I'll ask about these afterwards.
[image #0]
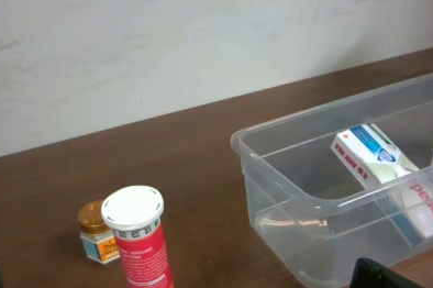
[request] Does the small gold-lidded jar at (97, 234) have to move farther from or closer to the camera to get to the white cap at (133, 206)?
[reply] Closer.
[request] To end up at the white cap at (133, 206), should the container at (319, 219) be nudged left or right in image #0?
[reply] Left.
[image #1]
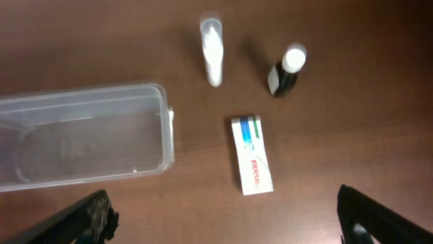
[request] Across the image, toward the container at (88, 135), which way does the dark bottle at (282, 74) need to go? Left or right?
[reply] Left.
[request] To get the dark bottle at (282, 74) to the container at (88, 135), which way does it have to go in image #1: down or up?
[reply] Down.
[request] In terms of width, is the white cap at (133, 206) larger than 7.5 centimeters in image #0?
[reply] No.
